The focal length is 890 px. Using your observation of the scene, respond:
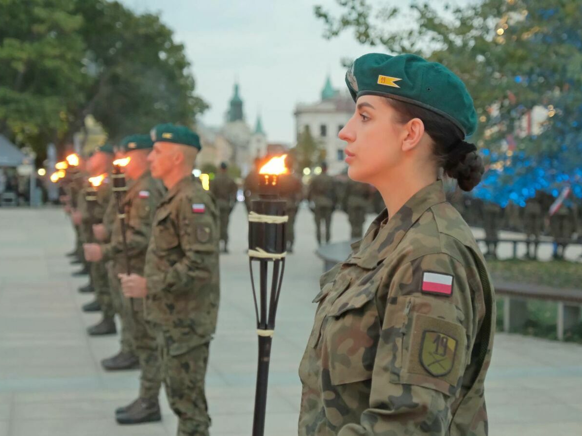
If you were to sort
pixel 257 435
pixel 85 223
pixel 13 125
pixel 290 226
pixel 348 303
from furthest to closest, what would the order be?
pixel 13 125, pixel 290 226, pixel 85 223, pixel 257 435, pixel 348 303

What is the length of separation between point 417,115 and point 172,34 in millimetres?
48880

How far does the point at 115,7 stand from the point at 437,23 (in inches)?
1502

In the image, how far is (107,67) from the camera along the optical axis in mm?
48852

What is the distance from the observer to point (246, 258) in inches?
726

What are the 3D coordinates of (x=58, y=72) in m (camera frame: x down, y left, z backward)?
(-6.95, 11.07, -42.13)

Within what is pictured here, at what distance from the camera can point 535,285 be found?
34.3 ft

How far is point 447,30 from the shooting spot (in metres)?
12.4

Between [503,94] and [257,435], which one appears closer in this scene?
[257,435]

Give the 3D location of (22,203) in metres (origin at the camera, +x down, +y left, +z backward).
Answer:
(-0.74, 14.23, -46.86)

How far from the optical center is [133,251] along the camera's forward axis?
6774 millimetres

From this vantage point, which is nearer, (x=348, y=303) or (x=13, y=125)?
(x=348, y=303)

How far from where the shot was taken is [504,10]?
12357 mm

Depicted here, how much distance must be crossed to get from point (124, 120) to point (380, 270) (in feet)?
155

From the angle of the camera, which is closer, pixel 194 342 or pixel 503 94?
pixel 194 342

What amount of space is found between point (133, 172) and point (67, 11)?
3932 centimetres

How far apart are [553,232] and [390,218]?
18.0m

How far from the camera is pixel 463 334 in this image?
1932mm

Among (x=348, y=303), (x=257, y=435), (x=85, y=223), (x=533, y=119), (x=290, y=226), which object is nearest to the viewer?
(x=348, y=303)

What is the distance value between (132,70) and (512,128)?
123 ft

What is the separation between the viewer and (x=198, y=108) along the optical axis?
50.8 meters

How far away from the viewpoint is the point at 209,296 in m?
5.28

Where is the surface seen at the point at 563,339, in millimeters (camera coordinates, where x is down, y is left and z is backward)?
(1306, -2935, -9521)
